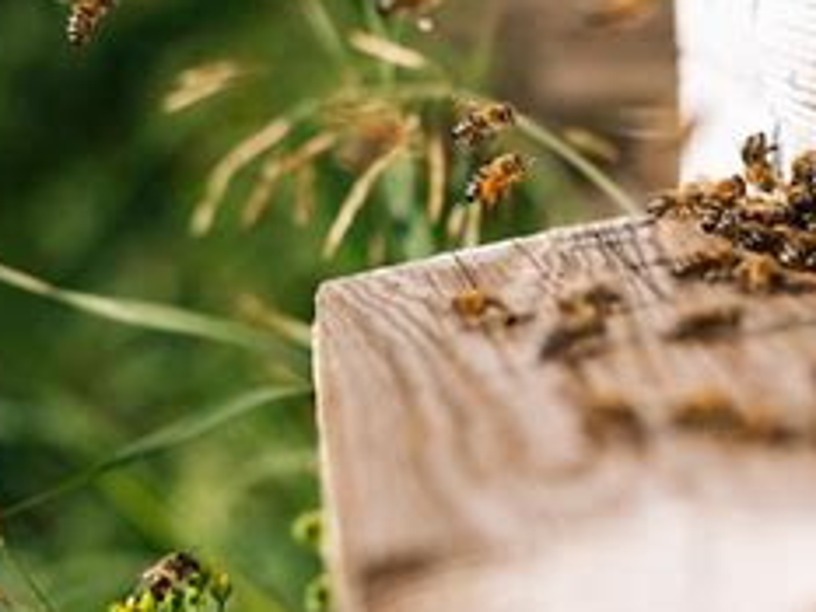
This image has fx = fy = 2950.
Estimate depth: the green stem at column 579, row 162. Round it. About 55 centimeters
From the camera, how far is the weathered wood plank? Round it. About 34 centimeters
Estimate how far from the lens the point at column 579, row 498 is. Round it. About 35 centimeters
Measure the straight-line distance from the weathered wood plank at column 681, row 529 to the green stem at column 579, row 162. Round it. About 21 centimeters
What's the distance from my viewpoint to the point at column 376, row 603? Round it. About 34 centimeters
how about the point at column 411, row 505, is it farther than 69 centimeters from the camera No
